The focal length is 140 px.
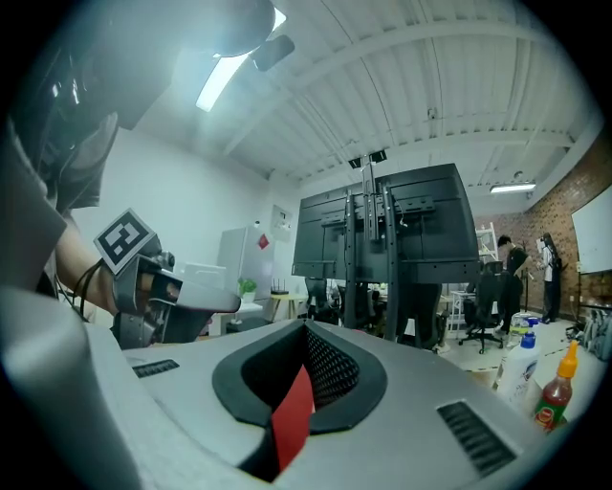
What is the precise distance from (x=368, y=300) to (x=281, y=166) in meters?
2.805

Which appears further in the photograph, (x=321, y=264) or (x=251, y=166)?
(x=251, y=166)

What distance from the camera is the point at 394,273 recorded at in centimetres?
60.2

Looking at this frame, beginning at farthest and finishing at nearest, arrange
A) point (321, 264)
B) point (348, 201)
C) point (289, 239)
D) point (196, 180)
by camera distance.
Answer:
point (289, 239), point (196, 180), point (321, 264), point (348, 201)

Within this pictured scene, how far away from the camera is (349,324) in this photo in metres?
0.679

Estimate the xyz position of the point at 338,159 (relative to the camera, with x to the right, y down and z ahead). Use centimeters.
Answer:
(64.3, -155.3, 239.4)

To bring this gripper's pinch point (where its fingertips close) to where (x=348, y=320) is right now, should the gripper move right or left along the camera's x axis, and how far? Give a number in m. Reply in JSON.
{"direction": "right", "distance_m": 0.240}

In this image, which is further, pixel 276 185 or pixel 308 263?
pixel 276 185

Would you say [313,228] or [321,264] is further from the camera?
[313,228]

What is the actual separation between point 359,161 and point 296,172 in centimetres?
217.3

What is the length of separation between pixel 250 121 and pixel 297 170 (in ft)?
4.588

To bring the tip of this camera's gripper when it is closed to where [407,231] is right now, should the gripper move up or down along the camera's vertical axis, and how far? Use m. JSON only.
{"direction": "up", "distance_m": 0.127}

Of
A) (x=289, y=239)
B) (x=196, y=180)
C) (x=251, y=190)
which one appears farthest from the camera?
(x=289, y=239)

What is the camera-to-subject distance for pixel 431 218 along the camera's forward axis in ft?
2.091

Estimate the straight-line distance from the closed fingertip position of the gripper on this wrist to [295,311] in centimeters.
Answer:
245.8

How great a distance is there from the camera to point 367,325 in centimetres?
195.3

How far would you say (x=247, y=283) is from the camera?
113.0 cm

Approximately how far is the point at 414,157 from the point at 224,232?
3.356 m

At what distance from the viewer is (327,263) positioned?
3.198 ft

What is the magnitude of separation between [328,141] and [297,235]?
1783 mm

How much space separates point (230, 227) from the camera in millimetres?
2099

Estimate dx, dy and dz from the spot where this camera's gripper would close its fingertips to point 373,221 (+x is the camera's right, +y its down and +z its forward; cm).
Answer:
(39.5, -18.0, 65.3)

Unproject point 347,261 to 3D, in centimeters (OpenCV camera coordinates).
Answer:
(23.6, 9.3, 75.9)

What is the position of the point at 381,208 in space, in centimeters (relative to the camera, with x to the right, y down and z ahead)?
(43.7, -20.5, 75.3)

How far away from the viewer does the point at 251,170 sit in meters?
2.484

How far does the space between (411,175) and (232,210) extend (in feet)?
7.519

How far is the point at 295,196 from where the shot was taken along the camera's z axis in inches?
120.69
